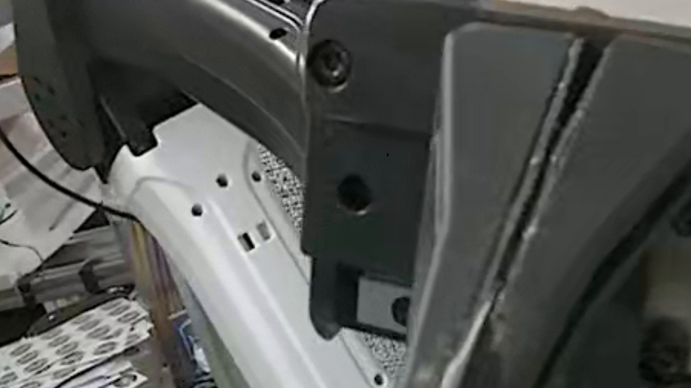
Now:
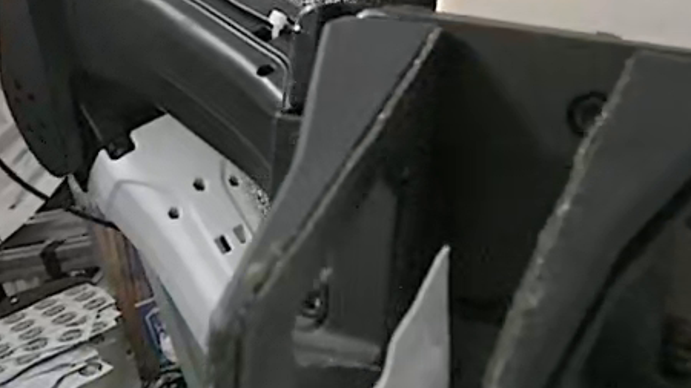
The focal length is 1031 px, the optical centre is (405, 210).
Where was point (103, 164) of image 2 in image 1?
[125, 161]
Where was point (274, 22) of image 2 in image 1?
moved
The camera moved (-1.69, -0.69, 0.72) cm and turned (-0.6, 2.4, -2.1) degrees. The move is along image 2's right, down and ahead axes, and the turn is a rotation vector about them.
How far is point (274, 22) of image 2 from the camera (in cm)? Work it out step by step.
Match in image 1: it moved, so can't triangulate
Depth by eye: about 41.3 cm
